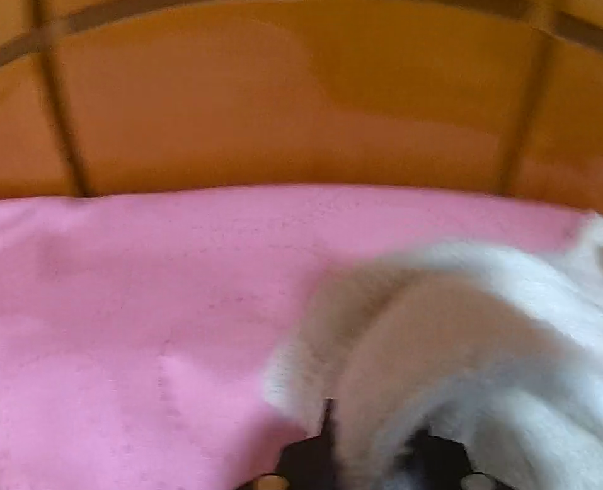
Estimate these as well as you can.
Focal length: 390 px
**Check whether the camera can see a pink bed cover. Return a boolean.**
true

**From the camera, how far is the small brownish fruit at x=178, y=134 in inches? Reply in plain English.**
This image doesn't seem to have a small brownish fruit in it.

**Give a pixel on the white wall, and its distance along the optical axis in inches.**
This image doesn't seem to have a white wall in it.

